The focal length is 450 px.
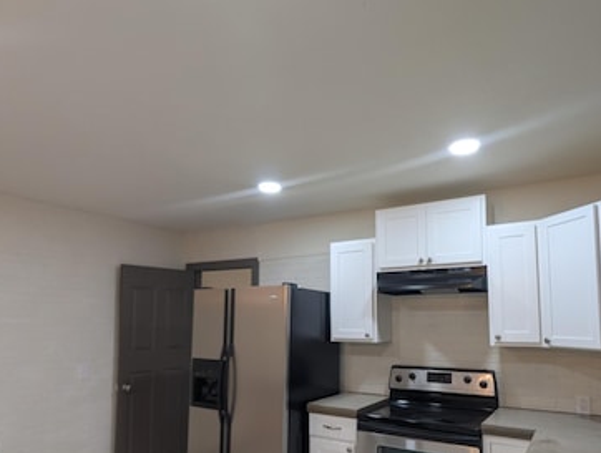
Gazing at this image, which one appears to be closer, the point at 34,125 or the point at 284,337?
the point at 34,125

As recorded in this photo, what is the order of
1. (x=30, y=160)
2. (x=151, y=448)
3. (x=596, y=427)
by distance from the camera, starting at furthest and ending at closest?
(x=151, y=448)
(x=30, y=160)
(x=596, y=427)

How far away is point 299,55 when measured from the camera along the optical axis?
5.55 ft

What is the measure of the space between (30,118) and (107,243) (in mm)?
2022

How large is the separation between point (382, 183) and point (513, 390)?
1618mm

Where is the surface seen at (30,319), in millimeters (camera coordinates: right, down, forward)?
(-2055, 730, 3386)

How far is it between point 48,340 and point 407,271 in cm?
281

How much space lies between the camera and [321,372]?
3.24 m

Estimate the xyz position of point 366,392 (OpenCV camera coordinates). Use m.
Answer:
(0.52, 1.32, 3.36)

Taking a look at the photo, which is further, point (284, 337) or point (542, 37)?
point (284, 337)

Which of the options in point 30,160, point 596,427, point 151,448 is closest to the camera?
point 596,427

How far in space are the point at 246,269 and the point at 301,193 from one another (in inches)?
50.8

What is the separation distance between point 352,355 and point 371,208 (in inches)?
47.1

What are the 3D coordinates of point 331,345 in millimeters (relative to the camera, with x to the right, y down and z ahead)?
(246, 966, 3450)

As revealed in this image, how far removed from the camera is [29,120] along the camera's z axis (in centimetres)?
220

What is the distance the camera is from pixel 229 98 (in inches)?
78.0

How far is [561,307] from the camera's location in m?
2.38

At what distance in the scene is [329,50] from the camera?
1.66 m

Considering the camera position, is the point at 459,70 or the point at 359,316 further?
the point at 359,316

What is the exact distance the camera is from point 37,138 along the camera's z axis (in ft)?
7.90

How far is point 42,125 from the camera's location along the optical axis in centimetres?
225

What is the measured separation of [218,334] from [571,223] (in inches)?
92.5

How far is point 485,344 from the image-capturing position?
9.72 ft
